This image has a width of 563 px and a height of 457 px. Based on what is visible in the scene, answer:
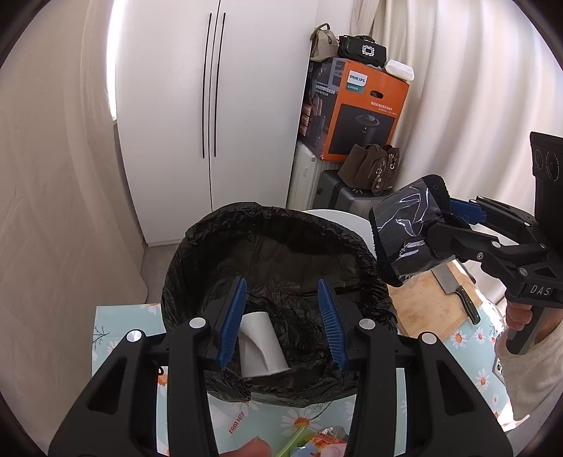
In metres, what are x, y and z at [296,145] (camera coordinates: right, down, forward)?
(0.092, -0.504, 1.240)

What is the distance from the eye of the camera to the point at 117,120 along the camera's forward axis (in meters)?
0.752

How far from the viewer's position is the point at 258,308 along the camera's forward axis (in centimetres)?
36.1

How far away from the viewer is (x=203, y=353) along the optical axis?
0.210ft

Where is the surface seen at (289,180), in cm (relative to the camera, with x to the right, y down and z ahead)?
(5.7, -30.5, 136.3)

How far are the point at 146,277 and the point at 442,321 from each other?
1.449 metres

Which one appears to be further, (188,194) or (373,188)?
(188,194)

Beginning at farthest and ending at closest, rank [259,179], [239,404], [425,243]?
1. [259,179]
2. [239,404]
3. [425,243]

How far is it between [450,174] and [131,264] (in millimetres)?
1614

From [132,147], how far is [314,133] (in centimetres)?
96.9

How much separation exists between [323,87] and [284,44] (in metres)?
0.309

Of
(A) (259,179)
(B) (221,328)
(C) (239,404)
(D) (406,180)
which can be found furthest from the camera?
(A) (259,179)

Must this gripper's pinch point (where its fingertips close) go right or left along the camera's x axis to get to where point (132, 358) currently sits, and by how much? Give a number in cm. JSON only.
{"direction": "left", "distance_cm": 5.1}

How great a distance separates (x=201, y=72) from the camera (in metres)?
0.773

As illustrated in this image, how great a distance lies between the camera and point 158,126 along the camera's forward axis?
2.862 feet

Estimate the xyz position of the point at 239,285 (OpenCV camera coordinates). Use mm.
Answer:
(-22, 30, 110)

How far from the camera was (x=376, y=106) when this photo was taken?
0.865 m

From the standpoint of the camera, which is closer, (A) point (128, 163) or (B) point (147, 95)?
(B) point (147, 95)

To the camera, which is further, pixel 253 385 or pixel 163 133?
pixel 163 133

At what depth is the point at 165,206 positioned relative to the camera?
3.879 ft

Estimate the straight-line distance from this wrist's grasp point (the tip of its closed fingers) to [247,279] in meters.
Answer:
0.246

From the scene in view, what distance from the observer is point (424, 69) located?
69.2cm

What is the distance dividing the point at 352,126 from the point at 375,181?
0.293 metres

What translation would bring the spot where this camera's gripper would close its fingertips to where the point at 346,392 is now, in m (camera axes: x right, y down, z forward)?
(0.055, 0.102, 0.006)

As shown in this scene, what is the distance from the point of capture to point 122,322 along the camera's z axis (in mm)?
293

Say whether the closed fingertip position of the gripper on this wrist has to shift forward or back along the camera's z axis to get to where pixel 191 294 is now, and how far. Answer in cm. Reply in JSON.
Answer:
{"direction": "forward", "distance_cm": 11.1}

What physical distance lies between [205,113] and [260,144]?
357 millimetres
